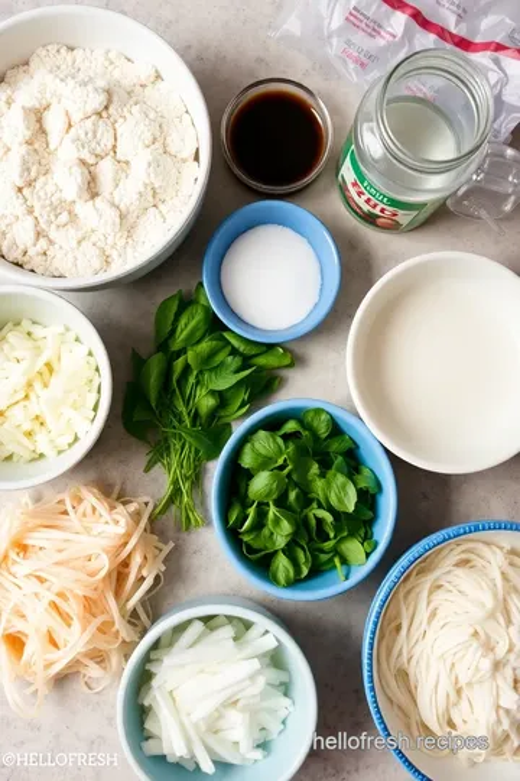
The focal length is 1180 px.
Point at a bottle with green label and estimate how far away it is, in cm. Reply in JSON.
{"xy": [415, 139], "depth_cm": 72.4}
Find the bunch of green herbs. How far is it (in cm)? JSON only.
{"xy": [192, 394], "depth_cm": 74.8}
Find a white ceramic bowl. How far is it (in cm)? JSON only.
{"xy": [276, 748], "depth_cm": 72.3}
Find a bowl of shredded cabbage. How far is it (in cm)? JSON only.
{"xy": [217, 696], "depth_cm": 69.9}
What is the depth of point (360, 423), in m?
0.72
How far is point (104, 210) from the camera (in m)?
0.70
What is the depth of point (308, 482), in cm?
72.1
